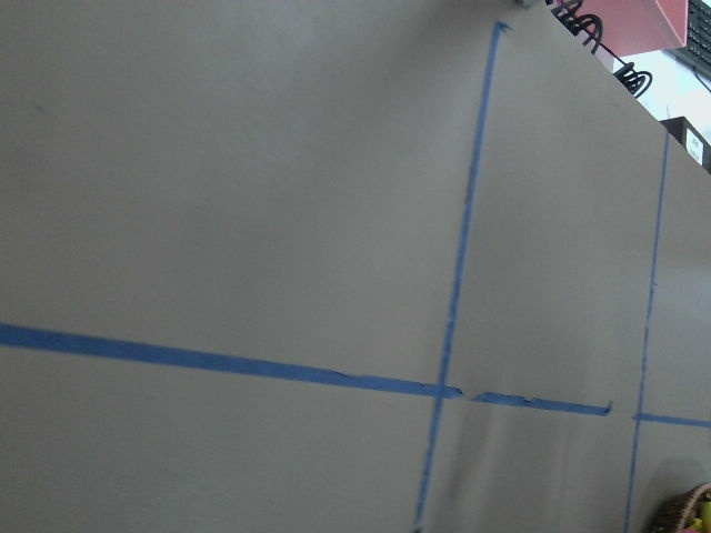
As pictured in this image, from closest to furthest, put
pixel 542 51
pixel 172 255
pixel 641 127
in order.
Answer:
pixel 172 255 < pixel 542 51 < pixel 641 127

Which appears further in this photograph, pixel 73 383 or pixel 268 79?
pixel 268 79

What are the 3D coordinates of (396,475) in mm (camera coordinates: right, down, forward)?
(30, 157, 392)

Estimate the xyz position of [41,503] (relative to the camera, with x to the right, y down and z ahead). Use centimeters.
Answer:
(-15.0, 11.2, 24.5)

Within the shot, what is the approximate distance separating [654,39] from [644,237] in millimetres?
311

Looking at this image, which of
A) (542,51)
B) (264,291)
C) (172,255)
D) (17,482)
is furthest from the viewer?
(542,51)

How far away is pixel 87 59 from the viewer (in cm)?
26.0

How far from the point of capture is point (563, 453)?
1.802 ft

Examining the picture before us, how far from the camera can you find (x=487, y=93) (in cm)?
46.8

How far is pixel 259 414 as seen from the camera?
1.048 ft

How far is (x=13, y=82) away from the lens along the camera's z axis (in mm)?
240

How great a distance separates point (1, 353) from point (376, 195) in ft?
0.814

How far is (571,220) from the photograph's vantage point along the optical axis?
56.1cm

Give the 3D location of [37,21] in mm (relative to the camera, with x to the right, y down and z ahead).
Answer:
(-153, -119, 246)

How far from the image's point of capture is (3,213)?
237 mm

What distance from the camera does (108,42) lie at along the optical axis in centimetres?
26.6

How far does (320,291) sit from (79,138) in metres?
0.167

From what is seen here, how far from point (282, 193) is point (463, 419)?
25.2cm

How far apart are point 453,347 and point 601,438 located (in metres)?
0.293

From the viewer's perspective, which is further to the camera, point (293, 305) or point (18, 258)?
point (293, 305)

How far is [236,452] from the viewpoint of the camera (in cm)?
30.9

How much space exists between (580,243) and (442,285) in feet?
0.764

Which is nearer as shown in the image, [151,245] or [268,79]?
[151,245]
